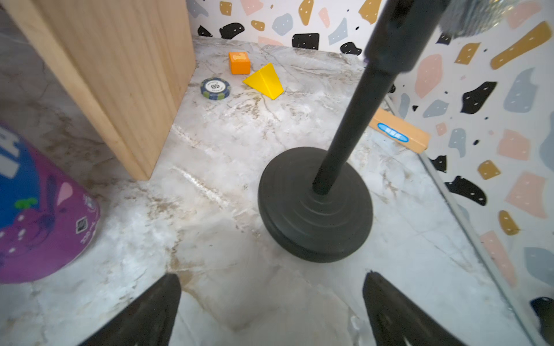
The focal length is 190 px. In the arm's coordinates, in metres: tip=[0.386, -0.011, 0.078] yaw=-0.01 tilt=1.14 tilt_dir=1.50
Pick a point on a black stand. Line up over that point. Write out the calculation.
Black stand: pixel (316, 209)
Going straight down, the gripper lands at: (263, 301)
Error right in the picture ≈ 0.041 m
Error up in the picture ≈ 0.062 m
Picture right, in the arm's axes = (cos(yaw), sin(yaw)) = (cos(-0.01), sin(-0.01)) = (1.000, -0.010)
Picture up, in the arm's axes = (-sin(yaw), cos(yaw)) = (0.010, 1.000)
Move = error right · picture right + error up · picture up = 0.041 · (1.000, -0.010) + 0.062 · (0.010, 1.000) = (0.042, 0.062) m
Goal = tip + move = (0.386, -0.011) + (0.042, 0.062) = (0.428, 0.051) m
Distance to move = √(0.042² + 0.062²) = 0.075 m
Lined up before moving (within 0.02 m)? 0.075 ≥ 0.02, so no
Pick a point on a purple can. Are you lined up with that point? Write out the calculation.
Purple can: pixel (49, 210)
Going straight down, the gripper lands at: (263, 301)
Error right in the picture ≈ -0.131 m
Error up in the picture ≈ 0.033 m
Picture right, in the arm's axes = (cos(yaw), sin(yaw)) = (cos(-0.01), sin(-0.01)) = (1.000, -0.010)
Picture up, in the arm's axes = (-sin(yaw), cos(yaw)) = (0.010, 1.000)
Move = error right · picture right + error up · picture up = -0.131 · (1.000, -0.010) + 0.033 · (0.010, 1.000) = (-0.131, 0.034) m
Goal = tip + move = (0.386, -0.011) + (-0.131, 0.034) = (0.255, 0.023) m
Distance to move = √((-0.131)² + 0.034²) = 0.135 m
Lined up (within 0.02 m)? 0.135 ≥ 0.02, so no
